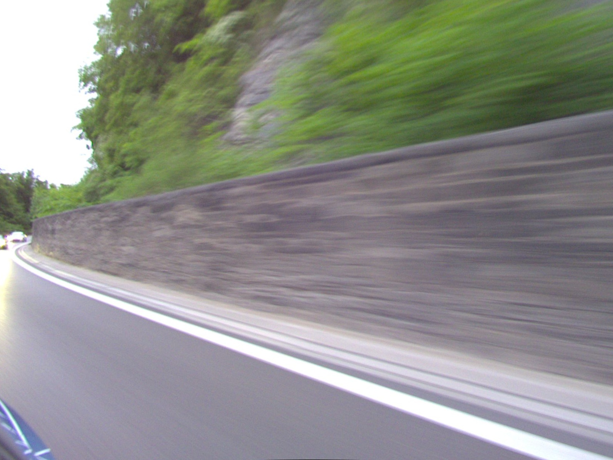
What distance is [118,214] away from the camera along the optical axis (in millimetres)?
12811

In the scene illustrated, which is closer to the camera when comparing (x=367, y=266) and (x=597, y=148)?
(x=597, y=148)

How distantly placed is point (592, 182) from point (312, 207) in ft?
12.1

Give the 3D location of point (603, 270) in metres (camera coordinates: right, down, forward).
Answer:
(2.79, 0.37, 3.54)

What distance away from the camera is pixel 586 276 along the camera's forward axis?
3.59 meters

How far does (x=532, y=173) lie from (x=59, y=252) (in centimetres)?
2242

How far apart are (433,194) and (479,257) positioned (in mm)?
930

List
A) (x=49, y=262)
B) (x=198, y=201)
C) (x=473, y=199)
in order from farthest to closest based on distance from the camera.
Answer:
(x=49, y=262) > (x=198, y=201) > (x=473, y=199)

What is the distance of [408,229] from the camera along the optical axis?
4971mm

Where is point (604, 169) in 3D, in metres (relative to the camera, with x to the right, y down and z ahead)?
(2.82, -0.55, 3.55)

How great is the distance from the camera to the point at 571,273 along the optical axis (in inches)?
146

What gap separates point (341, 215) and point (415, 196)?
1242 millimetres

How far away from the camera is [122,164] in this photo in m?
30.9

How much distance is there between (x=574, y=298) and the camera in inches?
144

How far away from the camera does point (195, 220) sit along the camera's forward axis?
29.6ft

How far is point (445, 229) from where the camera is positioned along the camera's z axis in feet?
15.2

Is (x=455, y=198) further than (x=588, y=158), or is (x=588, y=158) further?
(x=455, y=198)

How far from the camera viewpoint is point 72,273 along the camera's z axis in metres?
15.3

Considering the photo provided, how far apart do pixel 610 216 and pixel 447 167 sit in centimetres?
170

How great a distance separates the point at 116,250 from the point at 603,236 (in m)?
13.1

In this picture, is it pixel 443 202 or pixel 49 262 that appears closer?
pixel 443 202

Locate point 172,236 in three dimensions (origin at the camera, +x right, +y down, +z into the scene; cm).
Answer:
(-338, 15, 978)

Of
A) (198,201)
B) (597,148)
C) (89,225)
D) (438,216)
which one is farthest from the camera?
(89,225)
